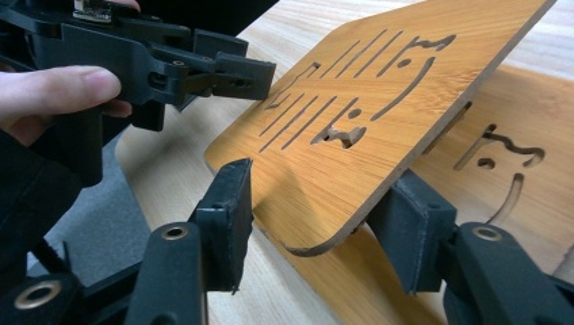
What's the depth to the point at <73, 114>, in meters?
about 0.17m

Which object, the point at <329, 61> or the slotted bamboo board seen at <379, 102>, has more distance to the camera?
the point at <329, 61>

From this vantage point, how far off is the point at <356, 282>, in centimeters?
about 11cm

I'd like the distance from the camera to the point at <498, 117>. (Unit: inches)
about 5in

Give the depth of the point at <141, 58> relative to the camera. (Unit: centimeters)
about 13cm

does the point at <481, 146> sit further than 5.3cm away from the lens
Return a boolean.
true

